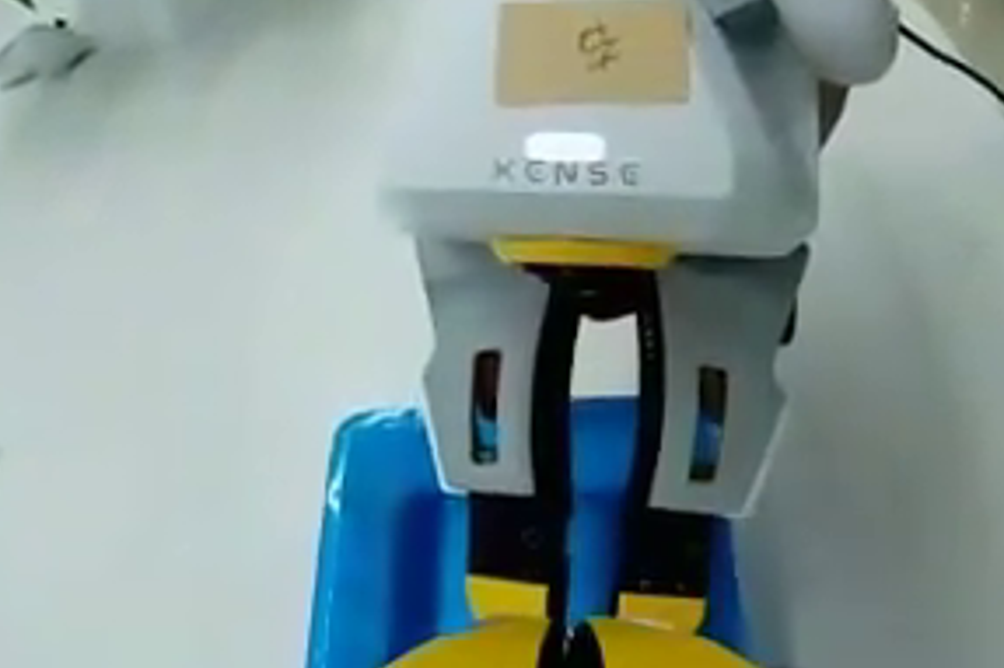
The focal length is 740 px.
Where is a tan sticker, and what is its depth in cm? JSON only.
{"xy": [561, 47], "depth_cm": 9.2}
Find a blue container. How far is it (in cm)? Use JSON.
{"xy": [390, 554], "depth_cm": 24.4}
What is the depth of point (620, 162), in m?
0.090
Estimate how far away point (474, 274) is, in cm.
16.2
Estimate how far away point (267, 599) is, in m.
0.244
